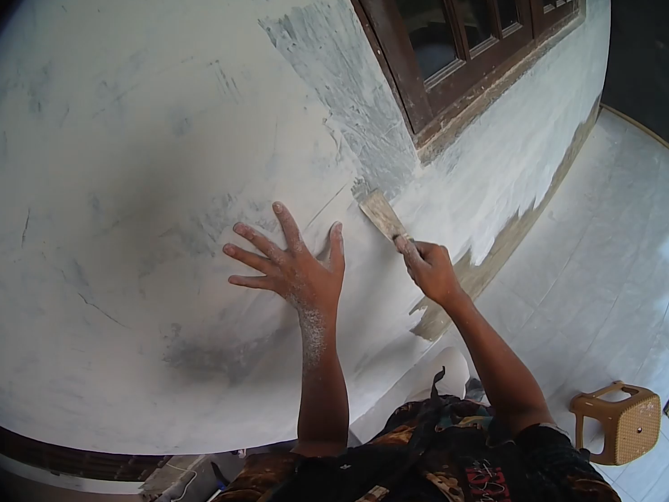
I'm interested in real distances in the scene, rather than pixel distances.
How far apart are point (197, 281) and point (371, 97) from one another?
30.3 centimetres

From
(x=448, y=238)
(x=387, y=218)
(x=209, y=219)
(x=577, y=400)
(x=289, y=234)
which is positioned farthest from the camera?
(x=577, y=400)

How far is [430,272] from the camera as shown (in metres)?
0.39

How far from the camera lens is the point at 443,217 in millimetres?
567

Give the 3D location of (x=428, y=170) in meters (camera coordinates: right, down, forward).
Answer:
(0.156, -0.137, 0.432)

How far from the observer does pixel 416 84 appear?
34.7 cm

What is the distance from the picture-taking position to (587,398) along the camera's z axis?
2.397 ft

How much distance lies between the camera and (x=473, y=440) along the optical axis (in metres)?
0.26

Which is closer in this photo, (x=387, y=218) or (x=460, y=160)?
(x=387, y=218)

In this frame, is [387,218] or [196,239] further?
[387,218]

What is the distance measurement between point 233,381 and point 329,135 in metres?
0.46

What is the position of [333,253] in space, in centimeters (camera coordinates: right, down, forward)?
(-0.1, 0.3, 37.4)

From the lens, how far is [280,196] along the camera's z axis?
1.018 ft

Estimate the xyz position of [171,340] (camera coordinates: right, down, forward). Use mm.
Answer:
(-233, 123, 326)

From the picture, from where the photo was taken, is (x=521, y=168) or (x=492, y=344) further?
(x=521, y=168)

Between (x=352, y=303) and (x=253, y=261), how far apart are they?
0.28 metres

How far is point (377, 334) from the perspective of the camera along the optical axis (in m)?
0.76

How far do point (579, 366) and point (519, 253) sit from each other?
0.75 meters

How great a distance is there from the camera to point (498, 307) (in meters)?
1.28

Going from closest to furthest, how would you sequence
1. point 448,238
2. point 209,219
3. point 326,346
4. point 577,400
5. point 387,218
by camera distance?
point 209,219 < point 326,346 < point 387,218 < point 448,238 < point 577,400

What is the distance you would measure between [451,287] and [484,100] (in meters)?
0.37

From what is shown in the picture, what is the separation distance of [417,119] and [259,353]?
0.49 metres

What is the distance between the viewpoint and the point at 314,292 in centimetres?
36.1
